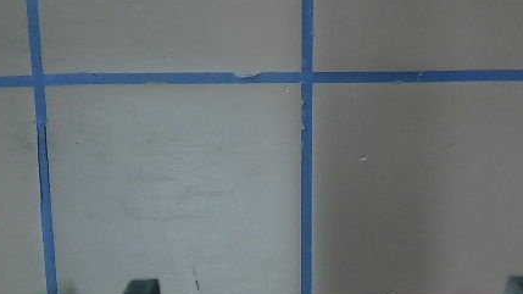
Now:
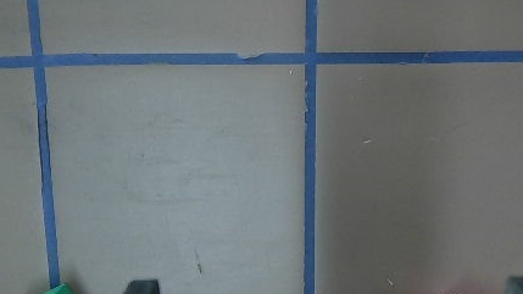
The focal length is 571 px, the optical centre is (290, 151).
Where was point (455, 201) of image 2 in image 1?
[450, 218]
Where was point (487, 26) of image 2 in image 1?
[479, 45]
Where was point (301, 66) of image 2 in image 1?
[297, 85]
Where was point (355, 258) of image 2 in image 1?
[351, 274]
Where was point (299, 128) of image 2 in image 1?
[295, 146]
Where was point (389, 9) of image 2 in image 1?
[384, 29]
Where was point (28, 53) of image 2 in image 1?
[28, 72]
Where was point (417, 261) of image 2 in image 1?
[413, 277]
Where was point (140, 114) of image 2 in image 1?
[139, 132]
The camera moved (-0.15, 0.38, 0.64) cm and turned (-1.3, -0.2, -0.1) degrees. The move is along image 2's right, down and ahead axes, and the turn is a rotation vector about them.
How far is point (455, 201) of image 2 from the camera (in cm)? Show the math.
Same point in image 1: (450, 218)
Lens distortion: small
With the camera's turn undone = (450, 218) rotated by (1.3, 0.2, 0.1) degrees = (452, 205)
Shift in y = 205 - 201 = 4 px, too small to triangulate
Depth ≈ 51.5 cm
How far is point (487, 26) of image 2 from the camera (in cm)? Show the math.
Same point in image 1: (479, 45)
Lens distortion: small
With the camera's turn undone = (479, 45) rotated by (1.3, 0.2, 0.1) degrees = (482, 32)
Shift in y = 32 - 26 = 6 px, too small to triangulate
Depth ≈ 48.8 cm
